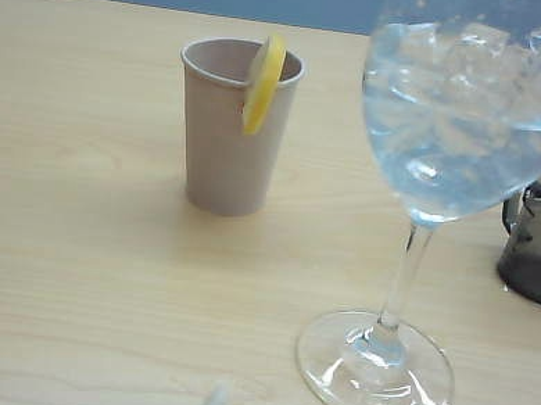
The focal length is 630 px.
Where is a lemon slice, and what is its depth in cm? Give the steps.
Pixel: (264, 71)
Endpoints: (245, 134), (276, 35)
Size in the image = √((276 - 245)² + (134 - 35)²) = 104 px
Actual size ≈ 5.2 cm
Depth = focal length × actual size / size in the image = 630 × 5.2 / 104 = 31.5 cm
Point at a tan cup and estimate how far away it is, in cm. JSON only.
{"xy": [230, 164], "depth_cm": 37.0}
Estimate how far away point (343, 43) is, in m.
0.716
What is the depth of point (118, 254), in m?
0.350
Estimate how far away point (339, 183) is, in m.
0.447
